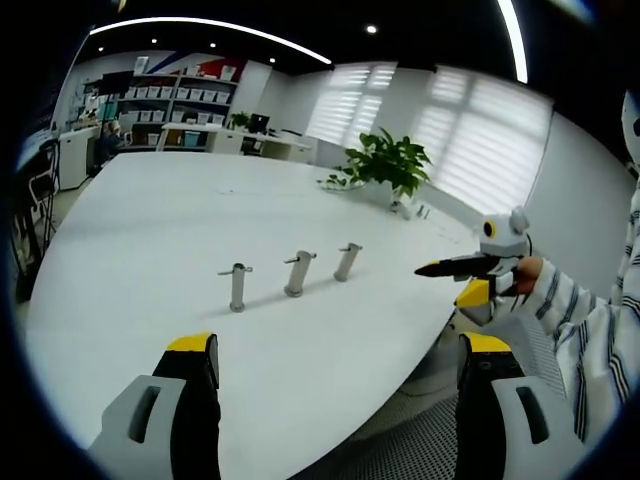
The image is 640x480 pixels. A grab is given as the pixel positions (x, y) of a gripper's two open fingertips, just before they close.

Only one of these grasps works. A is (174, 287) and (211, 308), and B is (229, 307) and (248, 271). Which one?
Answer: B

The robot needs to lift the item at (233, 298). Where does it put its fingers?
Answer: [[206, 293], [262, 285]]

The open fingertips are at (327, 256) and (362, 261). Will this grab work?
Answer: Yes

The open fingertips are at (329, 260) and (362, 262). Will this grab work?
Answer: Yes

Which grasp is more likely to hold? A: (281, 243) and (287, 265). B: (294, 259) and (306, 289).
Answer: B

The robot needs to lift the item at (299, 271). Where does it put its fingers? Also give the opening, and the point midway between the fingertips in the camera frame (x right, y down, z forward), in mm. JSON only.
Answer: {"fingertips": [[275, 273], [317, 273]], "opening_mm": 61, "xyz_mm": [-49, 38, 278]}

